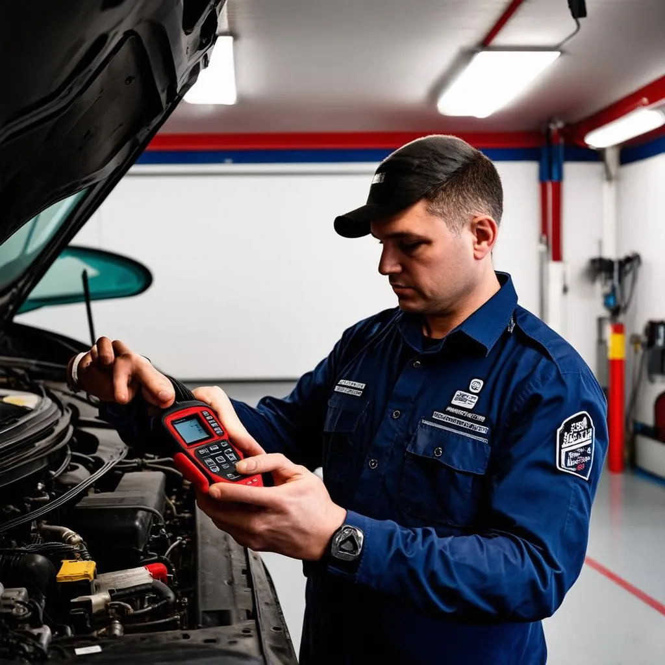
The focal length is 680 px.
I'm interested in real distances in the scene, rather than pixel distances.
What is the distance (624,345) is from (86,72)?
5681 millimetres

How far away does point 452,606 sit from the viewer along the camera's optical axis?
1.06m

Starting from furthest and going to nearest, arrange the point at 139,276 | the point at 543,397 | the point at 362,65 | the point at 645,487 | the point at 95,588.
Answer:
the point at 645,487, the point at 362,65, the point at 139,276, the point at 95,588, the point at 543,397

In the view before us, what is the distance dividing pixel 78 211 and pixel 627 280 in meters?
5.35

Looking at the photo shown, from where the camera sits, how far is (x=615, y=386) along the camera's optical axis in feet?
19.0

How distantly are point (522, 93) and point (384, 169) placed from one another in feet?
13.6

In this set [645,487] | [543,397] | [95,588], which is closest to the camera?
[543,397]

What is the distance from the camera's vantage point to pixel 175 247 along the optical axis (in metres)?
6.09

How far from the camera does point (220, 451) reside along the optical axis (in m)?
1.10

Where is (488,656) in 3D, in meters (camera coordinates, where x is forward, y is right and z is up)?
(1.27, 0.29, -0.60)

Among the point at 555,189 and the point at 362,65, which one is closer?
the point at 362,65

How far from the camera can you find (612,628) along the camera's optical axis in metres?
3.18

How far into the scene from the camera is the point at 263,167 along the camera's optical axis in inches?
241

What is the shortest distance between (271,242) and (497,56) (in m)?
2.75

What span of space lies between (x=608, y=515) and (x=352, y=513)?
4.25 m

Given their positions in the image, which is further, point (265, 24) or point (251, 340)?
point (251, 340)

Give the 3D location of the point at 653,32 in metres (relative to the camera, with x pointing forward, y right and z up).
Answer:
(3.85, 1.82, 1.70)

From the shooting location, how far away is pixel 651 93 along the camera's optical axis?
16.1 ft

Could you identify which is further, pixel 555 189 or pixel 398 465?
pixel 555 189

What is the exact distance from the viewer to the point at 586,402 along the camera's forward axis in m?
1.19

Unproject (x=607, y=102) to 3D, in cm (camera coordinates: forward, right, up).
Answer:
(547, 221, 185)

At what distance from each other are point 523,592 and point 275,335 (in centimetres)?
519

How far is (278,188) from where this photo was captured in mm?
6133
